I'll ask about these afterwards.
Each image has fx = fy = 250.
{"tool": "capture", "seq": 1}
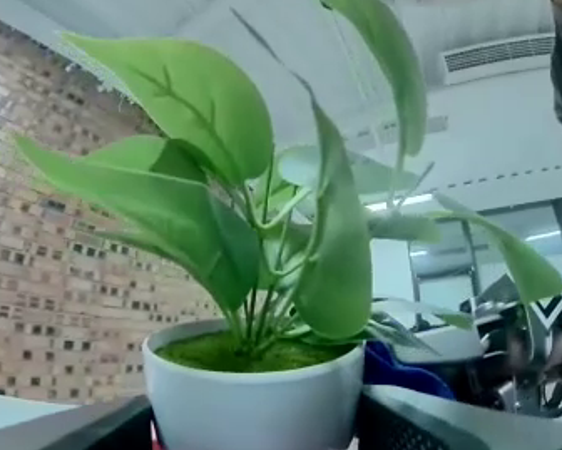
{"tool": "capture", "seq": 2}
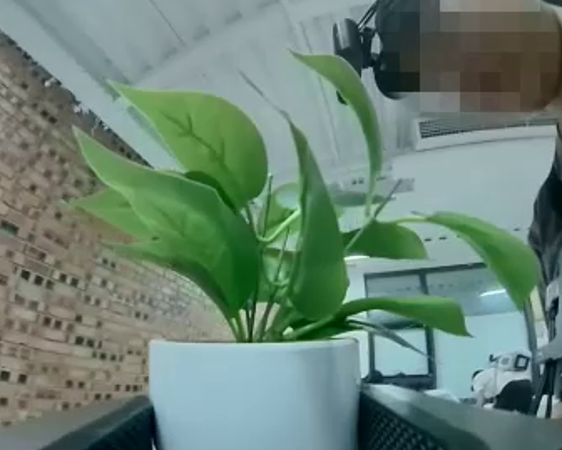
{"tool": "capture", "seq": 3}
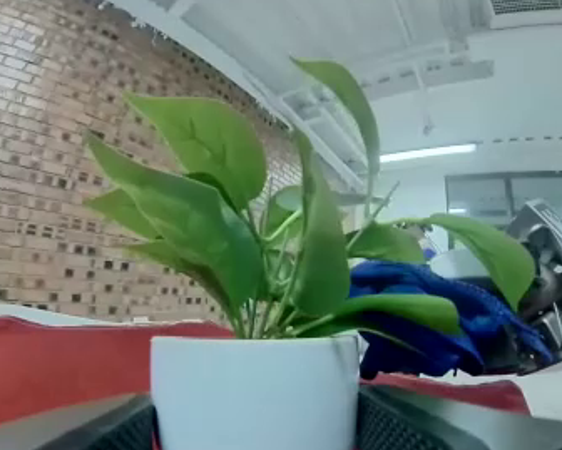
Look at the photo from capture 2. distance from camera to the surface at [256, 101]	7 ft
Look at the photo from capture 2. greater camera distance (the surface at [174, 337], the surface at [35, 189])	the surface at [174, 337]
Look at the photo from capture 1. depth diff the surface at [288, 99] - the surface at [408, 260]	-6 ft
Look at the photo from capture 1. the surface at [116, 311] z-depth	4 ft
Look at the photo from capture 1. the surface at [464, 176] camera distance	12 ft
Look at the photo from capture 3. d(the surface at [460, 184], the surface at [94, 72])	17 ft
